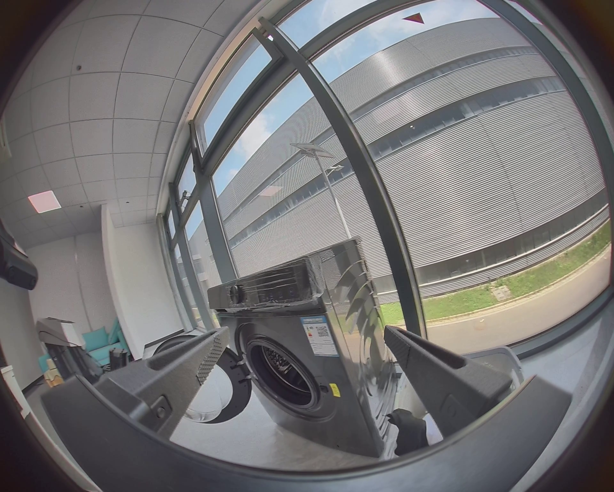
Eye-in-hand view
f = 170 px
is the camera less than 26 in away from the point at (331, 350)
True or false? true
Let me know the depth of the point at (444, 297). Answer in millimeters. roughly 591 mm
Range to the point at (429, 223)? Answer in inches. roughly 23.1 in
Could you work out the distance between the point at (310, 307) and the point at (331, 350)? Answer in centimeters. roughly 11.3 cm
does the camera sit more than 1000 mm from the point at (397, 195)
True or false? false
